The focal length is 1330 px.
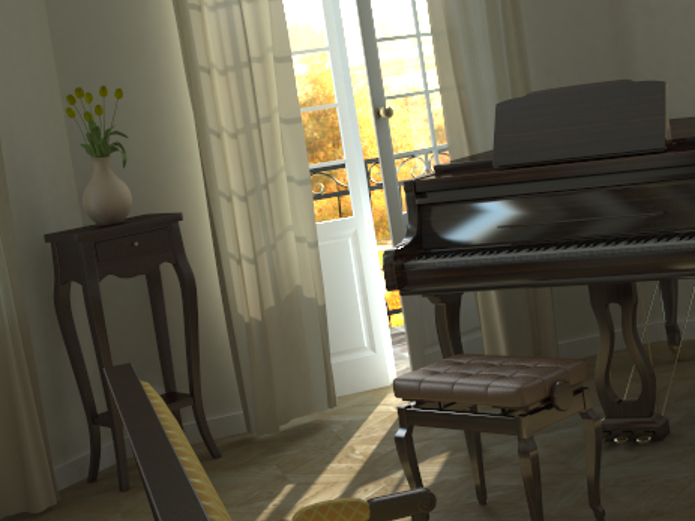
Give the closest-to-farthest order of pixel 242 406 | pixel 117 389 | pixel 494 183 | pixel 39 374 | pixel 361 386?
pixel 117 389
pixel 494 183
pixel 39 374
pixel 242 406
pixel 361 386

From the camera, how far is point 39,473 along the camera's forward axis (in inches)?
224

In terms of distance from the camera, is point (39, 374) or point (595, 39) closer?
point (39, 374)

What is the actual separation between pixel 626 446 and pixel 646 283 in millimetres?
1871

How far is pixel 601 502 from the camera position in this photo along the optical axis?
465cm

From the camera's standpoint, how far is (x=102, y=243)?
18.9 feet

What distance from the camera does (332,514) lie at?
2.76m

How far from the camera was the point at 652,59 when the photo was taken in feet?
22.0

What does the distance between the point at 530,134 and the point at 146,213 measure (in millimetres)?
2045

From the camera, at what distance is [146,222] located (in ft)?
19.3

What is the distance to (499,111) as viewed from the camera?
17.2 ft

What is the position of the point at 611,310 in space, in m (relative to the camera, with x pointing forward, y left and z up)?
(6.91, -1.38, -0.26)

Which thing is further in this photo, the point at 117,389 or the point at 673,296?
the point at 673,296

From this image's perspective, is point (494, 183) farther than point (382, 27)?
No

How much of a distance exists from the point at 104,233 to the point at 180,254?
0.39m

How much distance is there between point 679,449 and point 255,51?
2.66 metres

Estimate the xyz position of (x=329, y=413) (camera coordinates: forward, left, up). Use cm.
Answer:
(660, 8, -75)

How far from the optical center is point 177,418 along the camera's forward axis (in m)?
6.28

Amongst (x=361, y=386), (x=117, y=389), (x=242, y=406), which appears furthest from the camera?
(x=361, y=386)

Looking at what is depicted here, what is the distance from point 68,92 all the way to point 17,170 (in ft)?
1.56

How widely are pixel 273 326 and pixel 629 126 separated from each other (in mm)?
2163

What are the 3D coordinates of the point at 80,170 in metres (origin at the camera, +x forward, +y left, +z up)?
(6.23, 1.22, 0.42)

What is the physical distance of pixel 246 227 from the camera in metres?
6.21
